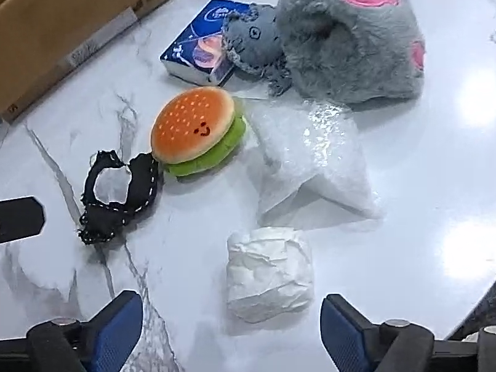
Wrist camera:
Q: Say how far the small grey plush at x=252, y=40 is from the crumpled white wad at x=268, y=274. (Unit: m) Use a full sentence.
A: From the small grey plush at x=252, y=40 to the crumpled white wad at x=268, y=274 it is 0.168 m.
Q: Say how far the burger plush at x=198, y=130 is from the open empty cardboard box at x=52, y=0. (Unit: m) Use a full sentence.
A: From the burger plush at x=198, y=130 to the open empty cardboard box at x=52, y=0 it is 0.183 m.
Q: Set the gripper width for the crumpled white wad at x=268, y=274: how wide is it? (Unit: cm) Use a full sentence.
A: The span of the crumpled white wad at x=268, y=274 from edge to edge is 4.4 cm.
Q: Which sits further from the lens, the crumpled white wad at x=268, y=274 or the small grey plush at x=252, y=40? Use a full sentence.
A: Between the small grey plush at x=252, y=40 and the crumpled white wad at x=268, y=274, the greater distance from the camera belongs to the small grey plush.
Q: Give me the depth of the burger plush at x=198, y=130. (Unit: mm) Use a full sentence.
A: In camera coordinates, the burger plush at x=198, y=130 has a depth of 272 mm.
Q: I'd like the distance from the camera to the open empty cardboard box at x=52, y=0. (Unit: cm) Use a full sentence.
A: The range from the camera to the open empty cardboard box at x=52, y=0 is 33.1 cm.
